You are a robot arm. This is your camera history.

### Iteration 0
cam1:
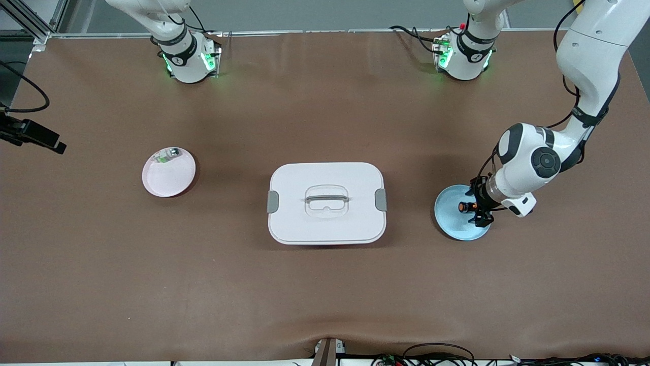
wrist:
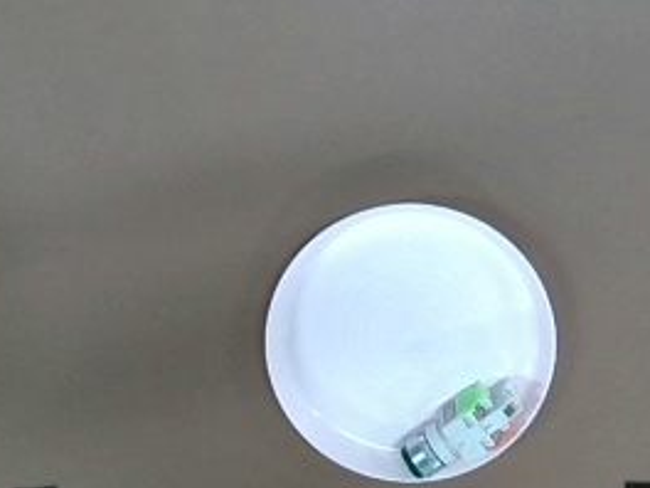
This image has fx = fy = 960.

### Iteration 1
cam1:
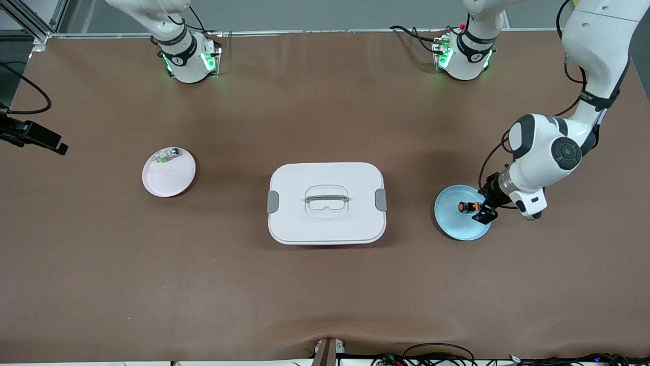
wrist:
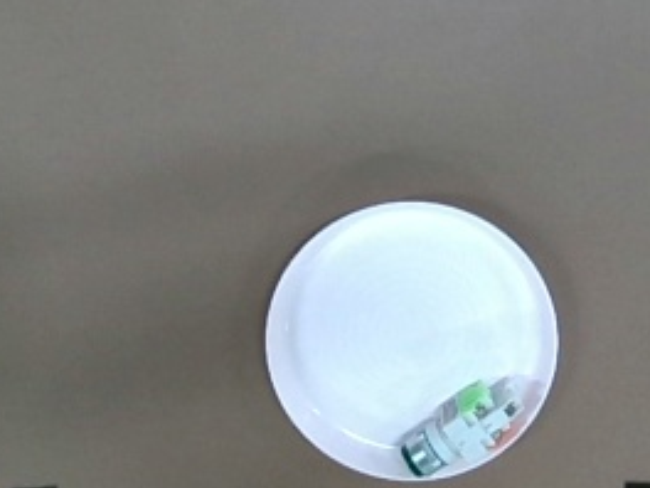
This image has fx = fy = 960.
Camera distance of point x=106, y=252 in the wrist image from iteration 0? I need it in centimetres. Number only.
63.3

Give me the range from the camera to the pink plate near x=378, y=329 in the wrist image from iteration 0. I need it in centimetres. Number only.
62.1

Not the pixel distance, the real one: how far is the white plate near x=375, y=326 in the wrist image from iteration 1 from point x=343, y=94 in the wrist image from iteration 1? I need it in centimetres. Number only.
14.9

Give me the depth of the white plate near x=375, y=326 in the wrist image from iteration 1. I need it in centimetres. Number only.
61.9

